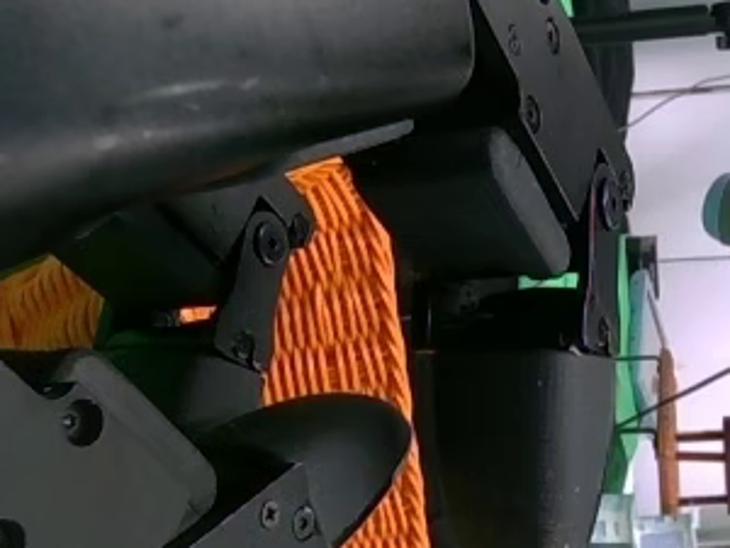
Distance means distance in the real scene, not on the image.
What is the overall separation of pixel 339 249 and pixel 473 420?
0.323m

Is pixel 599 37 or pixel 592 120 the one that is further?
pixel 599 37

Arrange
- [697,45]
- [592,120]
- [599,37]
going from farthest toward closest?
1. [697,45]
2. [599,37]
3. [592,120]

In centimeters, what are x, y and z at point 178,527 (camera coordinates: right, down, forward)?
(-2.0, 2.7, 10.4)

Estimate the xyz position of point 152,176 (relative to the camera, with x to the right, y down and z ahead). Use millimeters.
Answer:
(-16, -7, 78)

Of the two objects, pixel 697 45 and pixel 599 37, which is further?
pixel 697 45

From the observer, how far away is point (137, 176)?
7.7 centimetres

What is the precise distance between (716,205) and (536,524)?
1.512m

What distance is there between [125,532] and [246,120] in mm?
43

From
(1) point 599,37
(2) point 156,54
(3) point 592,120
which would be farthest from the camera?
(1) point 599,37

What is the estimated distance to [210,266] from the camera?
13.6 cm

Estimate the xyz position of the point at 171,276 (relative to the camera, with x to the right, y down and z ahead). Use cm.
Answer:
(-2.6, 0.1, 13.5)

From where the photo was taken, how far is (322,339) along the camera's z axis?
45.1 cm

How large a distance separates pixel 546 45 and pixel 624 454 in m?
1.179

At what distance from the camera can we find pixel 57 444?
3.55 inches

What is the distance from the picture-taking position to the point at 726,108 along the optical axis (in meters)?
1.862

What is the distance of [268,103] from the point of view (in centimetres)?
8.4

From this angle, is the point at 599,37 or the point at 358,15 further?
the point at 599,37

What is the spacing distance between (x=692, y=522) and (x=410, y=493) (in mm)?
607

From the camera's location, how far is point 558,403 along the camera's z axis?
0.417 feet

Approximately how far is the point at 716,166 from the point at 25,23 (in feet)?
6.587

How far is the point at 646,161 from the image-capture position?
1.958m

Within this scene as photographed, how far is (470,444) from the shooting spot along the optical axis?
134 mm
